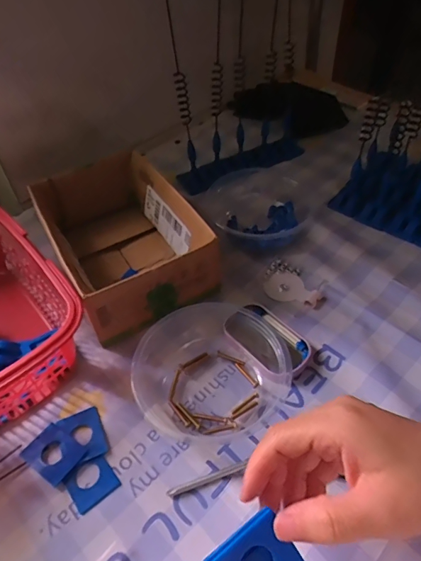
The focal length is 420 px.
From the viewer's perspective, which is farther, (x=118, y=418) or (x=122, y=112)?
(x=122, y=112)

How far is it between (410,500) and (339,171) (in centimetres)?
42.1

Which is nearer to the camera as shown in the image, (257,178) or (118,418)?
(118,418)

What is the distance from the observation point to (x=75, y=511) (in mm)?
293

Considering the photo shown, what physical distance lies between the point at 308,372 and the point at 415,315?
11.8cm

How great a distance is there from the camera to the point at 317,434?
0.709 ft

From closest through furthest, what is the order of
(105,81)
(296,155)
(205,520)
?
(205,520), (105,81), (296,155)

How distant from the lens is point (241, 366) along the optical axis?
356mm

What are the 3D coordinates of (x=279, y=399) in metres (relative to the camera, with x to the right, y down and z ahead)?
(0.056, 0.095, 0.340)

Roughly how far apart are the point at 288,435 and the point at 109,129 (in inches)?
17.88

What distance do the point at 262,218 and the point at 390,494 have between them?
33.0 centimetres

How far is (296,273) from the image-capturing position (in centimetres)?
42.7

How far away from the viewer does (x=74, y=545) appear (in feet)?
0.917

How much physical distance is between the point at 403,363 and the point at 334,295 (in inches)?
3.41

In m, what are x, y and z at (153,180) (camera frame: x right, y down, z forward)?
(-0.061, -0.106, 0.449)

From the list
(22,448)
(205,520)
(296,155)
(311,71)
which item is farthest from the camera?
(311,71)

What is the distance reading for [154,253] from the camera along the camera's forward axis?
45.8cm

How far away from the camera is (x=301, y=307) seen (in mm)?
399

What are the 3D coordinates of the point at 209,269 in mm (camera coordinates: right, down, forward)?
(-1, -10, 385)

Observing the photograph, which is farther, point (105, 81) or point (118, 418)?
point (105, 81)

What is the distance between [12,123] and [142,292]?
287 millimetres

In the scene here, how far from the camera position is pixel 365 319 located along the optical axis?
0.385m

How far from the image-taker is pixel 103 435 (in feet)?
1.073
